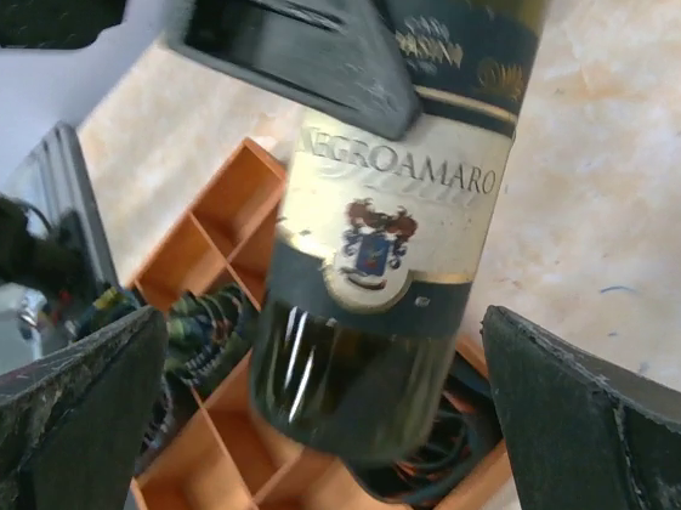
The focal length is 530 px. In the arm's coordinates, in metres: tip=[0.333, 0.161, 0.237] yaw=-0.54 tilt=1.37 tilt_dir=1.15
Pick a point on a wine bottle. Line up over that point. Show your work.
Wine bottle: pixel (390, 200)
Going straight down, the gripper lands at: (361, 340)
Offset right in the picture: about 0.020 m
Offset up in the picture: about 0.035 m
Picture right, in the arm's axes = (cos(yaw), sin(yaw)) = (cos(-0.54), sin(-0.54)) = (0.858, -0.514)
Picture up, in the arm's axes = (-sin(yaw), cos(yaw)) = (0.514, 0.858)
Move = offset right * picture right + offset up * picture up = 0.020 * (0.858, -0.514) + 0.035 * (0.514, 0.858) = (0.035, 0.020) m
Goal = tip + move = (0.333, 0.161) + (0.035, 0.020) = (0.368, 0.181) m
Length of the move = sqrt(0.035^2 + 0.020^2) = 0.040 m
Lined up before the move (within 0.02 m)? 0.040 >= 0.02, so no
